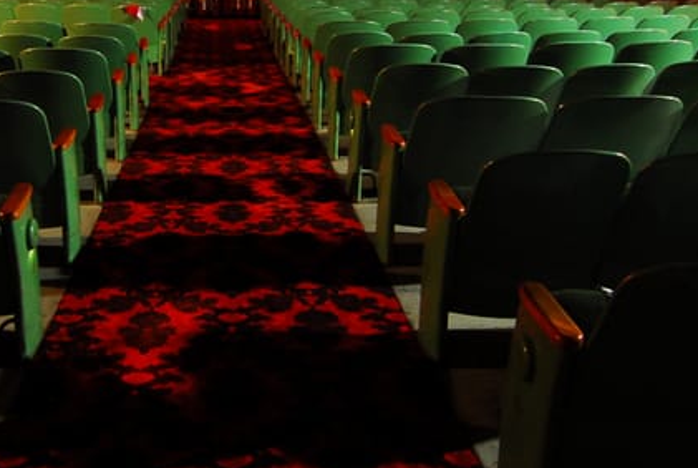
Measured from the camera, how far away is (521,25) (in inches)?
228

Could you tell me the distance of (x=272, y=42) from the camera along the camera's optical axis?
879 centimetres

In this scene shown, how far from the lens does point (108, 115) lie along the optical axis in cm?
457

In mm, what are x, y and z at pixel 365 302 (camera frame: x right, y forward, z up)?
(47, 3218, -243)

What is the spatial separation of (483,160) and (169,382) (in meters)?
1.45

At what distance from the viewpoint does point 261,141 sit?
5.30 m

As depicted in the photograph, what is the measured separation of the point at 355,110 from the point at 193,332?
5.43 feet

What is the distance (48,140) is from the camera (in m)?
2.93

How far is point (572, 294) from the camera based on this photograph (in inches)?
98.7

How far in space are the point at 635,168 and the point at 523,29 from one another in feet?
8.28

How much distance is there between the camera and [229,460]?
2.28 metres

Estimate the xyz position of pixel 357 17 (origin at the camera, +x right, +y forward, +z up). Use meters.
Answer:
(0.05, 6.04, 1.58)

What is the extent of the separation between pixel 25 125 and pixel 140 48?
121 inches

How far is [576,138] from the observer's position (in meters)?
3.18

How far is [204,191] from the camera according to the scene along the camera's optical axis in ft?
14.2

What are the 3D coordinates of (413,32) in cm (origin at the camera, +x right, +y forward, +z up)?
(37, 498, 120)
